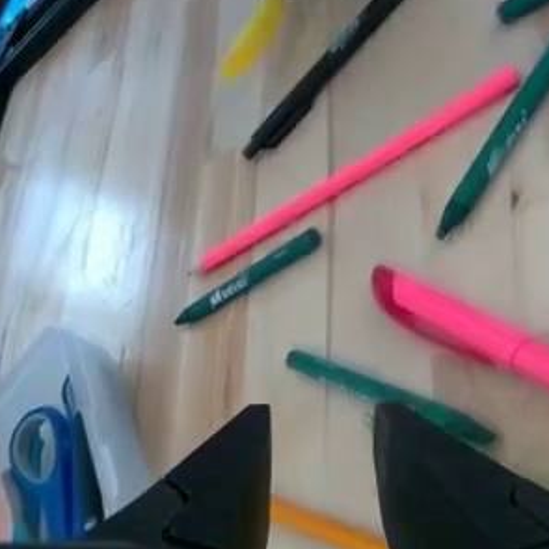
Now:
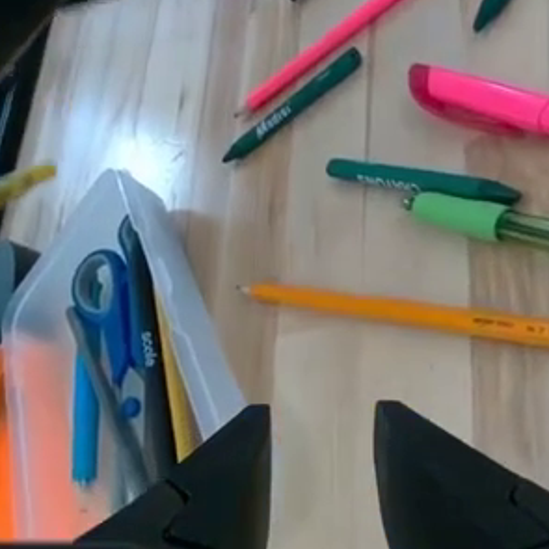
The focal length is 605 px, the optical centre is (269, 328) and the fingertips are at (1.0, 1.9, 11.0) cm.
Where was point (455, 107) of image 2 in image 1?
[421, 320]
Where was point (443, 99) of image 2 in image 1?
[409, 310]
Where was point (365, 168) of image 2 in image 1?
[328, 370]
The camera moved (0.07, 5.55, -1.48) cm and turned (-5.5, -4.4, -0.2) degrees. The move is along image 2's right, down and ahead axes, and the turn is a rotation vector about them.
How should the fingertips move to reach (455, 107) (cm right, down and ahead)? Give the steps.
Same point in image 1: (421, 320)
Lens distortion: small
With the camera's turn undone = (421, 320) rotated by (5.5, 4.4, 0.2) degrees = (473, 261)
Shift in y = 261 - 107 = 154 px
Pixels from centre = 261 - 328 = -67 px
Depth = (focal length * move down - pixels from centre * move ahead) / shift = (605 * 5.55 - (-67) * (-1.48)) / 154 = (3357.75 - 99.16) / 154 = 3258.59 / 154 = 21.2 cm
Right of the camera = (x - centre x) * depth / focal length = (455 - 269) * 21.2 / 605 = 6.5 cm
Down from the camera = (y - centre y) * depth / focal length = (107 - 328) * 21.2 / 605 = -7.7 cm
From the fingertips = (right, down, depth) - fingertips = (6.5, -7.7, 21.2) - (1.0, 1.9, 11.0) = (5.5, -9.6, 10.2) cm
Between the fingers? no
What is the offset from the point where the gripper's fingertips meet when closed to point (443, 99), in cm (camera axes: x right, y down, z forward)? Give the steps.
Same point in image 1: (409, 310)
Lens distortion: small
With the camera's turn undone = (409, 310) rotated by (5.5, 4.4, 0.2) degrees = (460, 251)
Shift in y = 251 - 99 = 152 px
Pixels from centre = 251 - 328 = -77 px
Depth = (focal length * move down - pixels from centre * move ahead) / shift = (605 * 5.55 - (-77) * (-1.48)) / 152 = (3357.75 - 113.96) / 152 = 3243.79 / 152 = 21.3 cm
Right of the camera = (x - centre x) * depth / focal length = (443 - 269) * 21.3 / 605 = 6.1 cm
Down from the camera = (y - centre y) * depth / focal length = (99 - 328) * 21.3 / 605 = -8.1 cm
From the fingertips = (right, down, depth) - fingertips = (6.1, -8.1, 21.3) - (1.0, 1.9, 11.0) = (5.1, -10.0, 10.3) cm
Between the fingers? no
